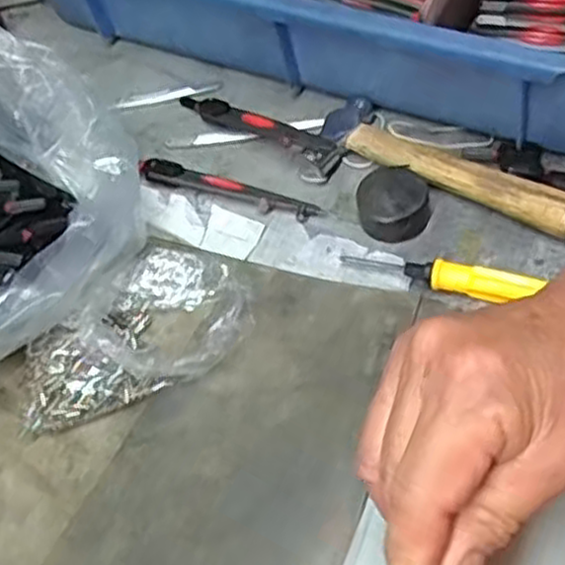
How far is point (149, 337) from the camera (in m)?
0.352
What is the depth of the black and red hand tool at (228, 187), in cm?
44.0
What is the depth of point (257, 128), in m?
0.451
